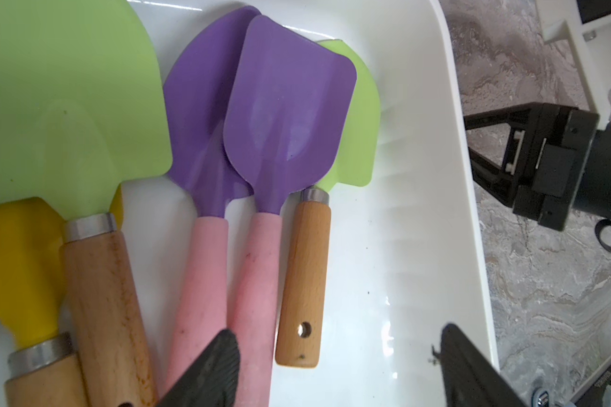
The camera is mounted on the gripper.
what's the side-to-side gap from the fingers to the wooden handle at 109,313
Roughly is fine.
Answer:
left by 90mm
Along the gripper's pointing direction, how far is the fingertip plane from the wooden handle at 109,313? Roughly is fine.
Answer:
about 23mm
